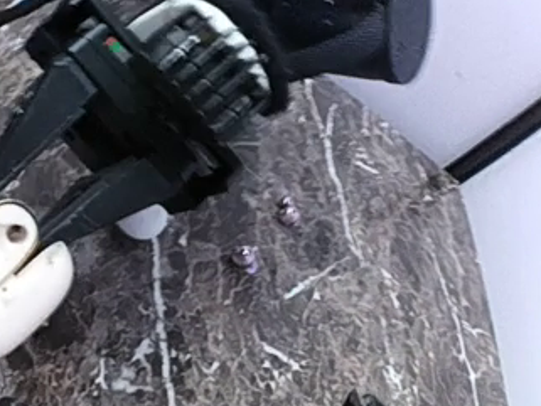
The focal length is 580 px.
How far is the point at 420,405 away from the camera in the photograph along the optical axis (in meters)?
0.520

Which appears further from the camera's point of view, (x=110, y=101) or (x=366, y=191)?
(x=366, y=191)

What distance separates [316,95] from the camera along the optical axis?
2.271ft

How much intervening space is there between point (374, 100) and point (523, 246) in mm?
310

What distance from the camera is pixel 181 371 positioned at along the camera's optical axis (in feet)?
1.162

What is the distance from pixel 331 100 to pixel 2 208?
0.577m

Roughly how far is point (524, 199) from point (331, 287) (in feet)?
1.501

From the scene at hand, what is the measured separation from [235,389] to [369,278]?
8.92 inches

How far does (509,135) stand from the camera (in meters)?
0.873

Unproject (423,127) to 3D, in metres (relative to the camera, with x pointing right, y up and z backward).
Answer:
(0.244, 0.115, -0.890)

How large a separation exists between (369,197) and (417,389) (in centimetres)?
22.5

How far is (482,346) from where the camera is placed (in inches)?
26.54

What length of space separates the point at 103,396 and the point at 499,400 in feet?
1.691

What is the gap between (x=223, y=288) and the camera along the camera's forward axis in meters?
0.418

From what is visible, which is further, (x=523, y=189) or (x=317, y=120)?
(x=523, y=189)

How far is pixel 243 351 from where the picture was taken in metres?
0.402

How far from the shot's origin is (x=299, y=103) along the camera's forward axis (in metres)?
0.649

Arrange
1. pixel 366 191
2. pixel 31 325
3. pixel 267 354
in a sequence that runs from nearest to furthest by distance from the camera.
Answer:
pixel 31 325 → pixel 267 354 → pixel 366 191

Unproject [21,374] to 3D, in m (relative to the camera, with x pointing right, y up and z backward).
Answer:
(-0.128, -0.094, -0.278)

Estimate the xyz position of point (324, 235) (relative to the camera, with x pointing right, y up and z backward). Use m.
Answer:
(0.051, -0.030, -0.546)

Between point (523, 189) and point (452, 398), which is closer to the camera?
point (452, 398)

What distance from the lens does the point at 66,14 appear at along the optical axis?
0.204m

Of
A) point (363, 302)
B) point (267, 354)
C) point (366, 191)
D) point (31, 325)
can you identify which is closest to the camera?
point (31, 325)
